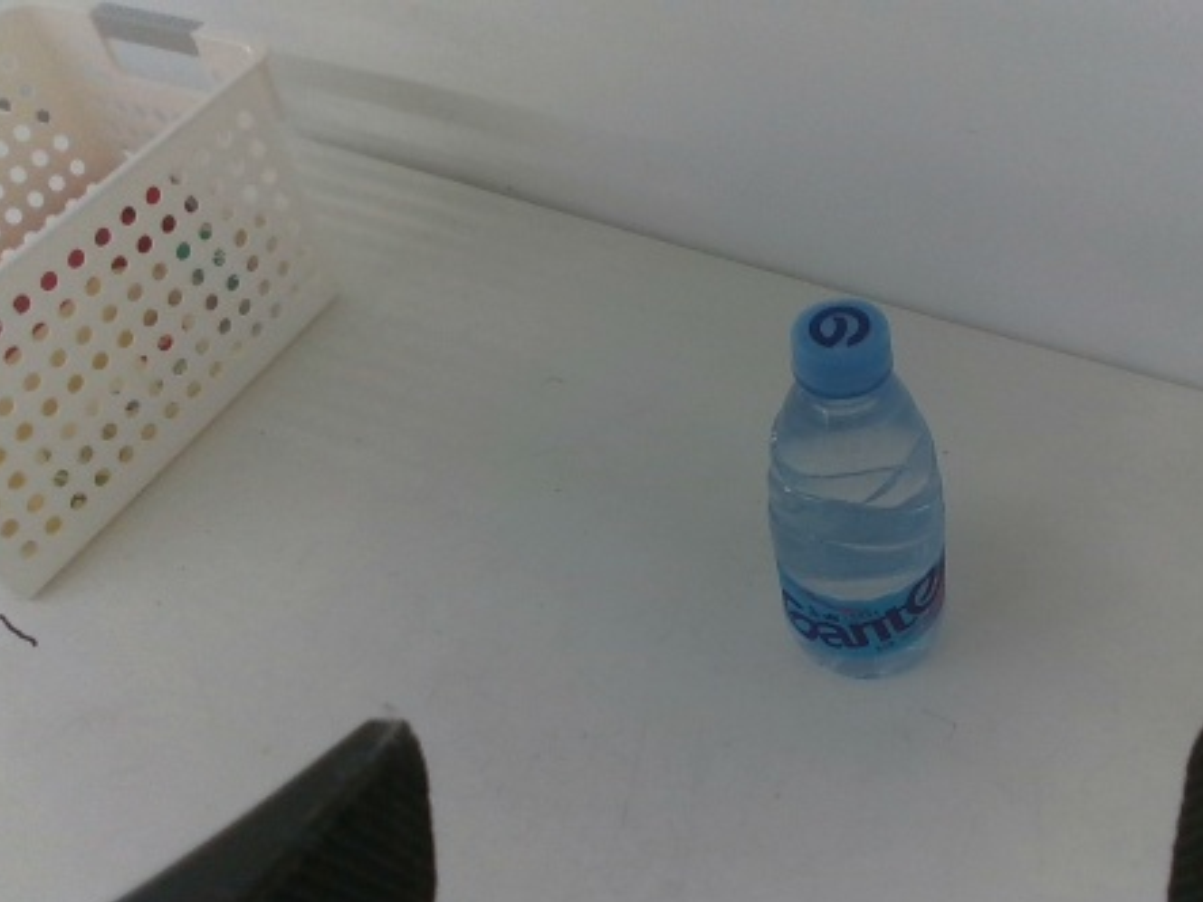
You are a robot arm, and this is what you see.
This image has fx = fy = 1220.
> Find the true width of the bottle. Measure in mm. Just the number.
58
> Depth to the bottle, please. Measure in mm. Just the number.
395
